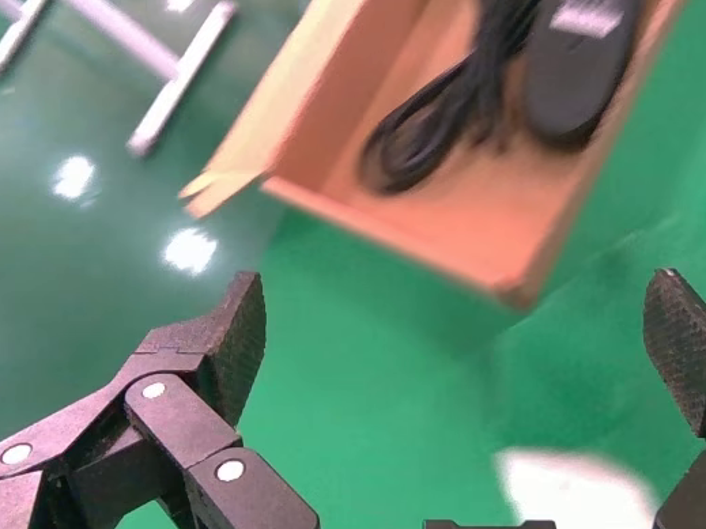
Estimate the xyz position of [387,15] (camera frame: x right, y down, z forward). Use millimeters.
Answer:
(24, -171, 403)

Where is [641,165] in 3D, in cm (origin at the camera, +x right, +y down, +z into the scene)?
(16.0, -5.5, 31.2)

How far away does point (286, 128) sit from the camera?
392 mm

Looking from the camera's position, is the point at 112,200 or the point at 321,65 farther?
the point at 112,200

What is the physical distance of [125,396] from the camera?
0.358ft

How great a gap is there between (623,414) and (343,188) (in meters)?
0.223

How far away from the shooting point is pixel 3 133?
6.240ft

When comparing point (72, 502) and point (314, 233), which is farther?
point (314, 233)

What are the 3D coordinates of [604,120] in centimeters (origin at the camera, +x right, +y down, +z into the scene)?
(13.3, -7.7, 30.0)

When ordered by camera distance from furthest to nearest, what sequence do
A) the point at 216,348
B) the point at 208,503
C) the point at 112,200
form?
1. the point at 112,200
2. the point at 216,348
3. the point at 208,503

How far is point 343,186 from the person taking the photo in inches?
15.77

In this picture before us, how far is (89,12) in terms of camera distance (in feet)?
4.356

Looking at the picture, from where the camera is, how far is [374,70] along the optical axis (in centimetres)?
40.9

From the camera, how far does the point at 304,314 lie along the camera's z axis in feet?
1.286

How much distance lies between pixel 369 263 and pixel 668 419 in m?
0.194

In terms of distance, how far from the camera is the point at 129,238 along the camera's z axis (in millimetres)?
1524

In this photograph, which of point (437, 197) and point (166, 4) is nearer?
point (437, 197)

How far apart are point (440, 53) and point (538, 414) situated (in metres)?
0.246

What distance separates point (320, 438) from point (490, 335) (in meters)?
0.121

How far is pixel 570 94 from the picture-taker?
306 mm

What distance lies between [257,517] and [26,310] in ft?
5.743

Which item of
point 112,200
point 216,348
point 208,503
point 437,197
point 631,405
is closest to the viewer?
point 208,503

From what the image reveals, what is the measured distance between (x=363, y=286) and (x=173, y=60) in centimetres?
134.6
